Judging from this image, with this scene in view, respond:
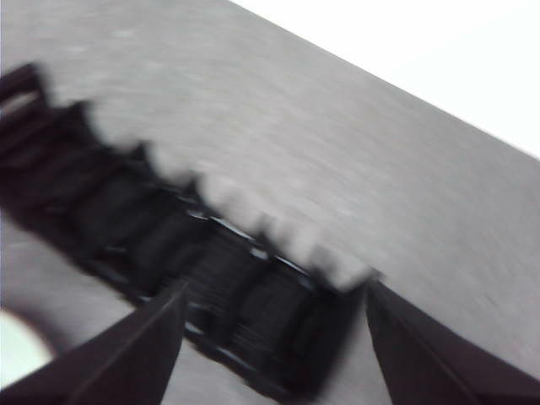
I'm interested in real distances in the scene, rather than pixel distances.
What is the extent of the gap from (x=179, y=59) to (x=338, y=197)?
0.308m

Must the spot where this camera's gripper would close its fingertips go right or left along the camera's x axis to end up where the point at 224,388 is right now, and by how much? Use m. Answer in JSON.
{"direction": "left", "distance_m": 0.044}

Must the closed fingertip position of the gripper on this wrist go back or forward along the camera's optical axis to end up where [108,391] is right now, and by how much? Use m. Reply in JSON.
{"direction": "back", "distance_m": 0.048}

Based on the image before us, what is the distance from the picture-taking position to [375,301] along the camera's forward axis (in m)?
0.109

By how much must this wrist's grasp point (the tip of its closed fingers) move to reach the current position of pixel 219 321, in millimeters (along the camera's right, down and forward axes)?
(-49, 72, 199)

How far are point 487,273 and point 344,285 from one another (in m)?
0.175

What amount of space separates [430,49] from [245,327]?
0.472m

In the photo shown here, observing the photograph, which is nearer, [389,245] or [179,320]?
[179,320]

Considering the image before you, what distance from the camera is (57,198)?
35.4 centimetres

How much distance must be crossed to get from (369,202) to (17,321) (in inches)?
14.48

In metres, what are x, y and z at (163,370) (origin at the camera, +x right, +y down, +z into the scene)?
(-0.030, 0.045, 0.101)

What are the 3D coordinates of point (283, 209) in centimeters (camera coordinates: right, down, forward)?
(0.8, 1.0, 43.6)

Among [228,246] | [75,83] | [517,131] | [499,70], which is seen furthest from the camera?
[517,131]

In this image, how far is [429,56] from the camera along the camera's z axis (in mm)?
564

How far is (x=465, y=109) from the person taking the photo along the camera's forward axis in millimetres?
587

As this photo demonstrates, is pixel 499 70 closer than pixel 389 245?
No

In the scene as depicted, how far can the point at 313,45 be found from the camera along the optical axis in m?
0.641

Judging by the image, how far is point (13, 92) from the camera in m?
0.356

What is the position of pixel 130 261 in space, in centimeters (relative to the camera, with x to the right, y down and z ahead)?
(-12.9, 5.3, 33.6)

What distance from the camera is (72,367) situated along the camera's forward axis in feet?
0.243

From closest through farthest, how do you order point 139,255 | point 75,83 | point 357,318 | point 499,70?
point 357,318, point 139,255, point 75,83, point 499,70

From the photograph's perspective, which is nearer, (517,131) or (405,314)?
(405,314)

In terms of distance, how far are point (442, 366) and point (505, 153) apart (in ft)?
1.947

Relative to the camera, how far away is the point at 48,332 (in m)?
0.318

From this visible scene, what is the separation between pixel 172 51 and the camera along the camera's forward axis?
55.9cm

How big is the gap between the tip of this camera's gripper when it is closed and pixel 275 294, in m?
0.249

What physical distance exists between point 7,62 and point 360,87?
489mm
